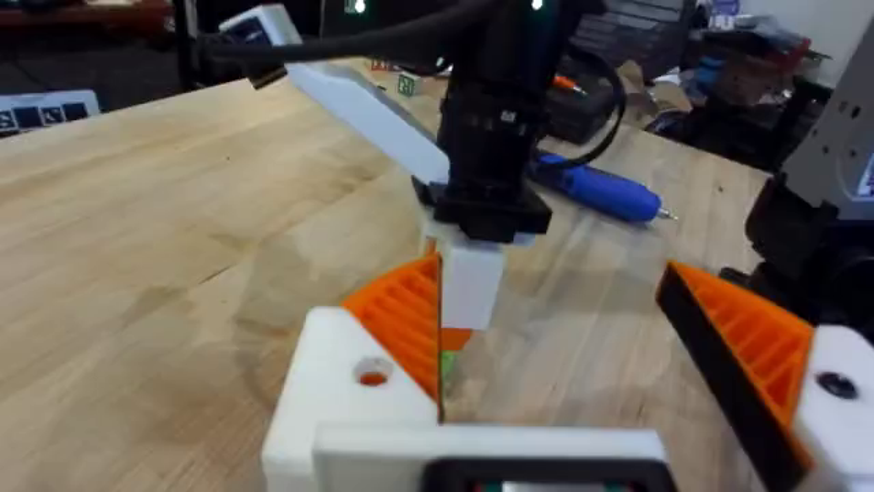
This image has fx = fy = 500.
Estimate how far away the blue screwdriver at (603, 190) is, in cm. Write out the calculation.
Actual span ≈ 4.5 cm
Edges: (596, 210), (609, 174)
Span in pixels = √((609 - 596)² + (210 - 174)²) = 38 px
Distance from the camera = focal length · actual span / span in pixels = 500 · 4.5 / 38 = 59.2 cm
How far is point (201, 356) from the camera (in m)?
0.337
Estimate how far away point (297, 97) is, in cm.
72.7
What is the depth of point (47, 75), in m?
2.518
